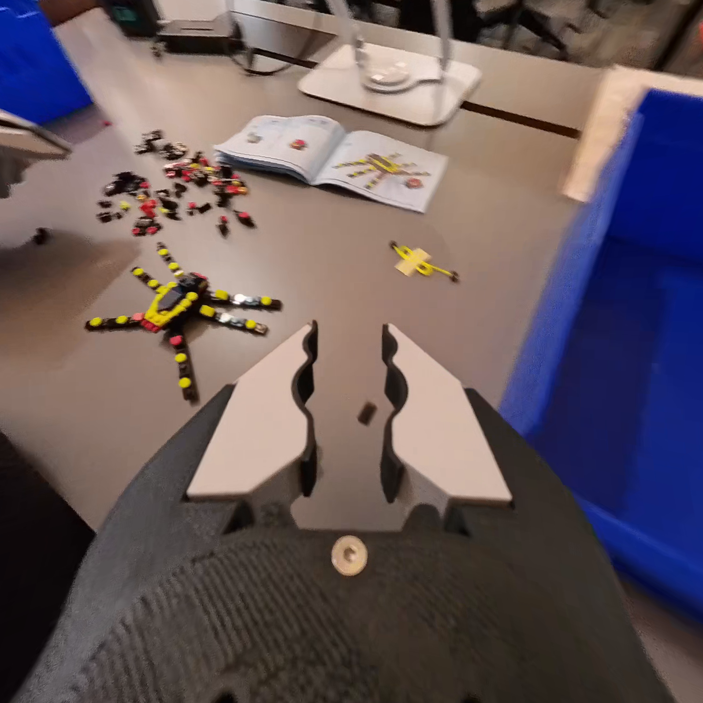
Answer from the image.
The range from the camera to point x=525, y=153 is 34.6 centimetres.
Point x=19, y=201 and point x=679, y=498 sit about 68.0 centimetres from each other.
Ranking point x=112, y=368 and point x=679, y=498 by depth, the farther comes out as point x=112, y=368.
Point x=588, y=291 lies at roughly 25.9 centimetres from the camera.
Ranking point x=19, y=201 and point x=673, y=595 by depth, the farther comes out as point x=19, y=201.
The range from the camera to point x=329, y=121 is 36.5 centimetres.
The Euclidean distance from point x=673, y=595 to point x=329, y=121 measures 49.6 centimetres.
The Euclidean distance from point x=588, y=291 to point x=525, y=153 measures 19.9 centimetres.
